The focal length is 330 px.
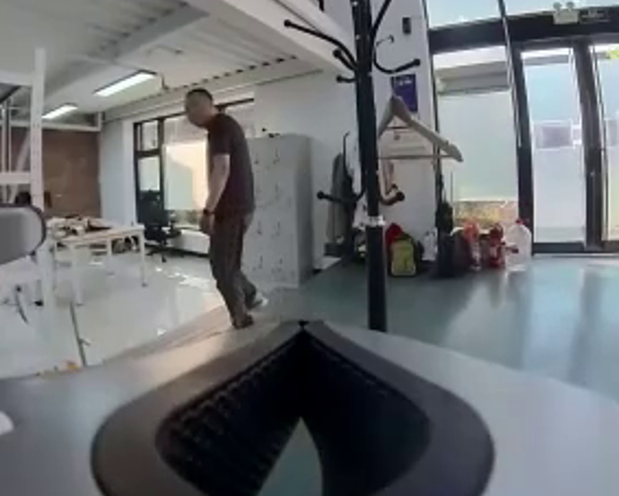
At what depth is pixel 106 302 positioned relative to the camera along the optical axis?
130.92 inches

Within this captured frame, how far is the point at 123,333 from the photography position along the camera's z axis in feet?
8.739

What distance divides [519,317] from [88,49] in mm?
4656

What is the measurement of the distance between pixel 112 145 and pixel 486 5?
6.350 m

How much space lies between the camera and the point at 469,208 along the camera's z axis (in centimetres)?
343.6

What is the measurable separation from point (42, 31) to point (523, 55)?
4.958 meters

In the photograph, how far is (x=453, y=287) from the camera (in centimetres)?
283.3

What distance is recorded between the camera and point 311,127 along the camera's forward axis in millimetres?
3806

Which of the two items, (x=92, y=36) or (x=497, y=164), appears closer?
(x=92, y=36)

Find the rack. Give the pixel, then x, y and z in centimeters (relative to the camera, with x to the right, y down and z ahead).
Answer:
(370,138), at (14.5, -25.2, 73.8)

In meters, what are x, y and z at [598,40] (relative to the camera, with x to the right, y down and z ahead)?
(3.081, -1.965, 2.329)

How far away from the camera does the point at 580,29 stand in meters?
2.366

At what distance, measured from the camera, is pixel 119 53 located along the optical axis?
2.635m

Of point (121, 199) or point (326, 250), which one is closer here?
point (326, 250)

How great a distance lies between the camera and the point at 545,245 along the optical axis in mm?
3220

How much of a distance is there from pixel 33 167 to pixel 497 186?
12.604 ft

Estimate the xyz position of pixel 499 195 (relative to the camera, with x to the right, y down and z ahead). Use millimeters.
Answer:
(2056, -488, 3269)

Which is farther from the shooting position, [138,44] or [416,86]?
[416,86]
